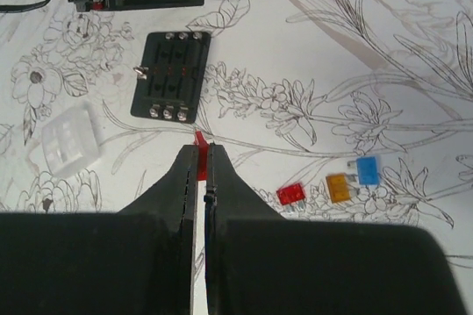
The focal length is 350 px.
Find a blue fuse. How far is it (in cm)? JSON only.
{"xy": [368, 171], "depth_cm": 23.5}
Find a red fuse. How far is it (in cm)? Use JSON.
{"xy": [291, 193], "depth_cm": 25.5}
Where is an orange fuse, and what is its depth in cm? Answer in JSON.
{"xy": [338, 187], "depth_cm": 24.2}
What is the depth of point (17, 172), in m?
0.396
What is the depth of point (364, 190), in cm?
23.5
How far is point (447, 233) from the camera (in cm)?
21.0
